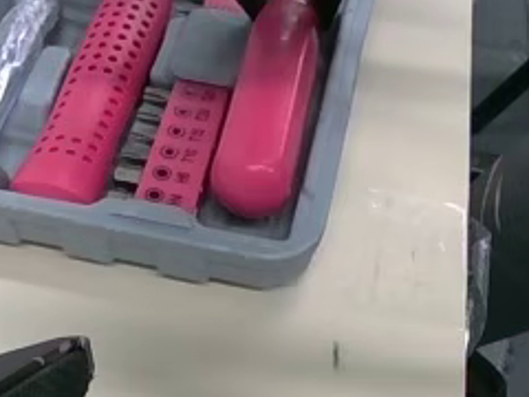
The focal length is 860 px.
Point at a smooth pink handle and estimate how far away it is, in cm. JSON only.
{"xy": [263, 133], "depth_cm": 23.1}
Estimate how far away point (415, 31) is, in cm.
29.1
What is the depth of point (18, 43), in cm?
25.0
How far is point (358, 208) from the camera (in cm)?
24.5
